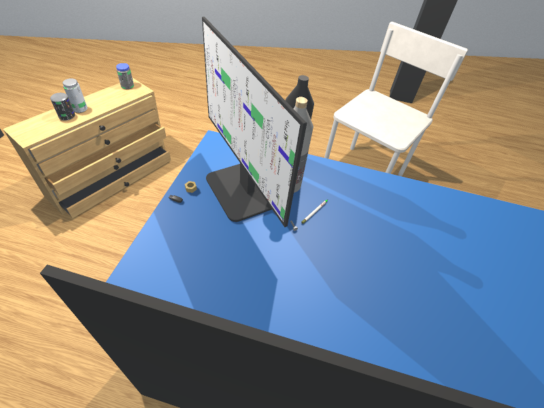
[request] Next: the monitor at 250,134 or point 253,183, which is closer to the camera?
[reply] the monitor at 250,134
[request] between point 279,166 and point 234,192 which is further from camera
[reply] point 234,192
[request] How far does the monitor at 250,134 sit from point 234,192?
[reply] roughly 10.0 inches
